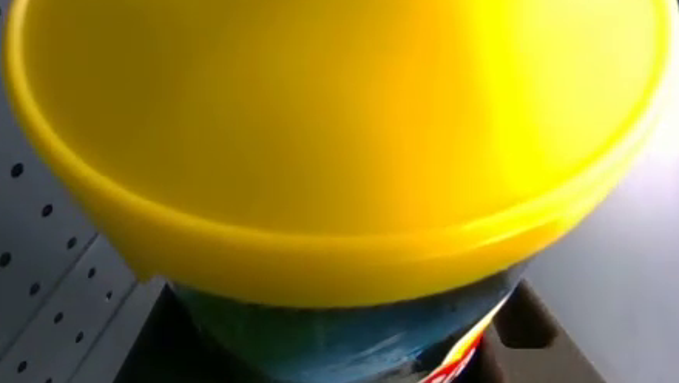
Check which of the point at (644, 250) and the point at (47, 229) is farther from the camera.
Answer:
The point at (644, 250)
Find which of the point at (661, 332) and the point at (33, 210) lies farther from the camera.
Answer:
The point at (661, 332)
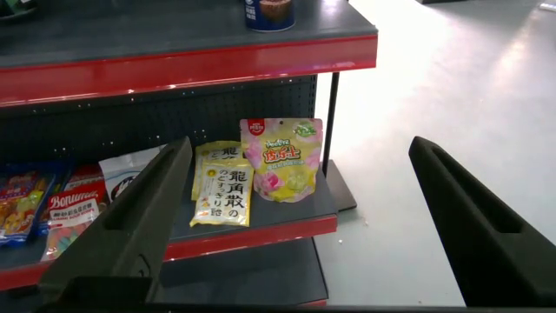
Check which of the point at (142, 107) and the point at (374, 255) is farther from the camera.
Answer:
The point at (374, 255)
Find which of the point at (182, 219) and the point at (49, 48) lies farther from the camera.
Answer:
The point at (182, 219)
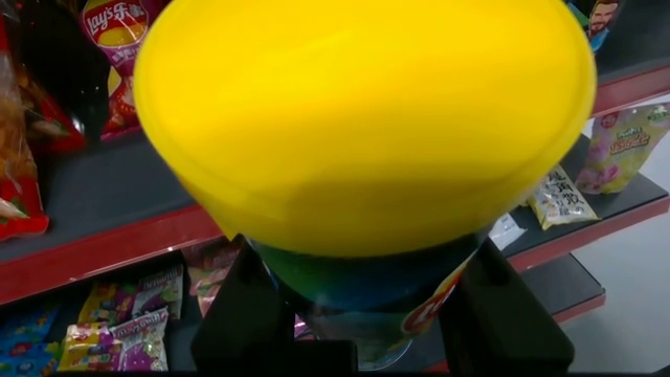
Check which of the point at (25, 329) and the point at (85, 22) is farther from the camera.
Answer:
The point at (25, 329)
Find which of the point at (615, 49) and the point at (29, 216) lies farther from the camera.
Answer:
The point at (615, 49)
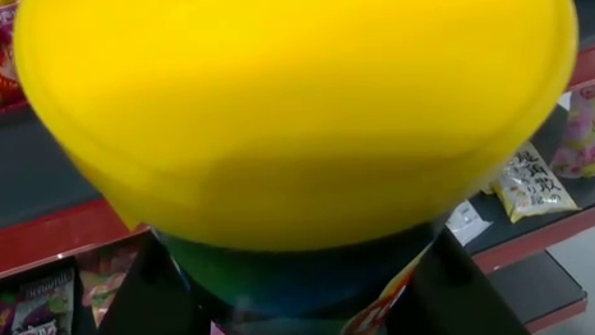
Check which of the point at (26, 132) and the point at (568, 171) is farther from the camera.
Answer:
The point at (568, 171)
Find which of the point at (586, 253) and the point at (506, 283) lies farther from the camera.
Answer:
The point at (586, 253)
